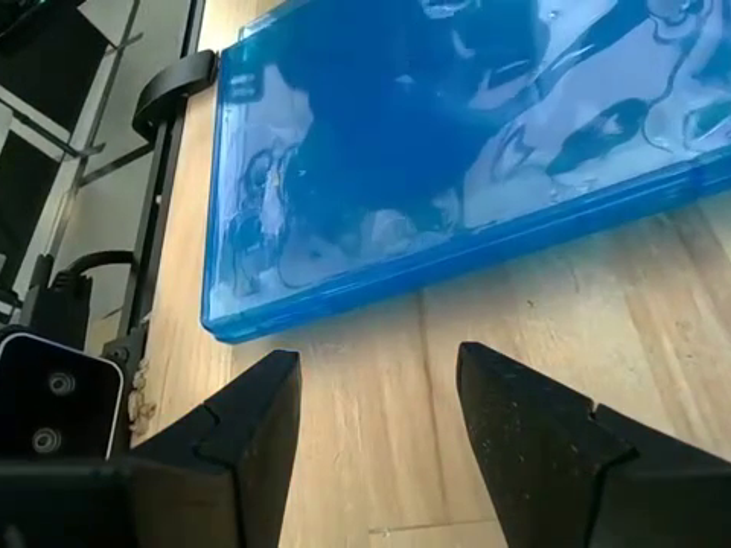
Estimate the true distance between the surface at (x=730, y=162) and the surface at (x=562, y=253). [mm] 40 millimetres
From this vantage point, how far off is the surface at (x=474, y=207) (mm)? 142 millimetres
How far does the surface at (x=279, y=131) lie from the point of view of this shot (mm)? 202 millimetres
